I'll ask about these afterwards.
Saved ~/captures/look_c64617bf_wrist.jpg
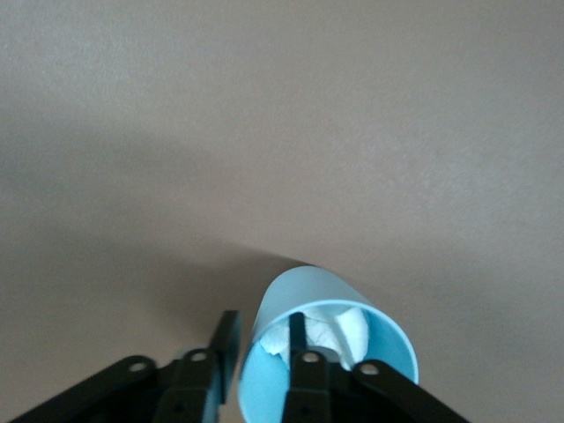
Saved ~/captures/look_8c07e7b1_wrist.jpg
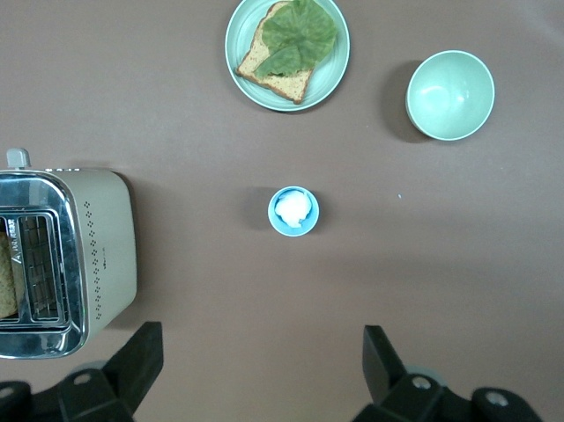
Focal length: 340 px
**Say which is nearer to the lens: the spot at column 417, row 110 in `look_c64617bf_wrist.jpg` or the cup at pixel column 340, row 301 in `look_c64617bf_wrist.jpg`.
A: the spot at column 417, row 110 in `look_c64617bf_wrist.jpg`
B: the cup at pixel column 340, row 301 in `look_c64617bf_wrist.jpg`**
B

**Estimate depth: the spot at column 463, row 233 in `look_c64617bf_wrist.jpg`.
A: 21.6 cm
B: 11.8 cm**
A

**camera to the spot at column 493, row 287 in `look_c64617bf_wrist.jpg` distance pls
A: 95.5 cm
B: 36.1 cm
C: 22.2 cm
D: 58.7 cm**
C

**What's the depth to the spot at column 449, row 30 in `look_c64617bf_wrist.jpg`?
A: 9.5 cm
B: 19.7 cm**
B

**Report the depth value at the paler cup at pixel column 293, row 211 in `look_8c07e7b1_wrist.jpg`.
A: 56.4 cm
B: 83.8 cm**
A

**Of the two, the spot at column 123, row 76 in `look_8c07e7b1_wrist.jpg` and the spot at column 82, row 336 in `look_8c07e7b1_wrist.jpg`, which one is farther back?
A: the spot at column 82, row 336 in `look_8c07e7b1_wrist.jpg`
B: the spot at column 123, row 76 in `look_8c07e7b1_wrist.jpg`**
B

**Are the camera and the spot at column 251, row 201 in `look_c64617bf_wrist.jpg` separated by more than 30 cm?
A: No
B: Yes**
A

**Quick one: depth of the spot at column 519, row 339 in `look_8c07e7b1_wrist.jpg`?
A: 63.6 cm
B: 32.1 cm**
A

